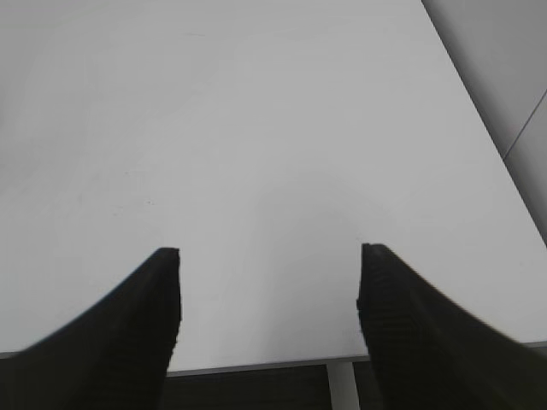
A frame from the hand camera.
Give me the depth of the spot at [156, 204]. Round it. around 42 centimeters
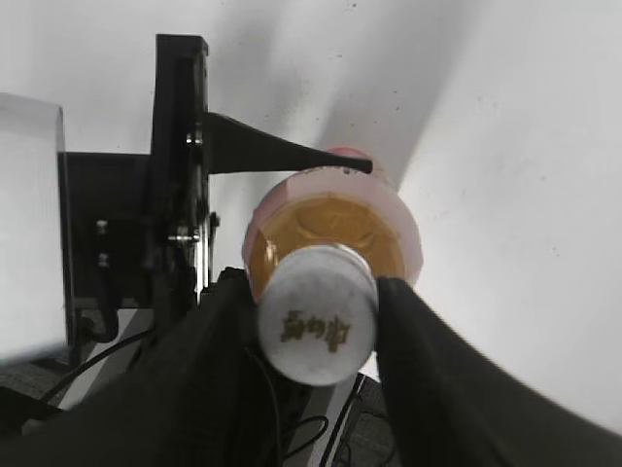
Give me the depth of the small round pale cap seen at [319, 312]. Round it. around 11 centimeters
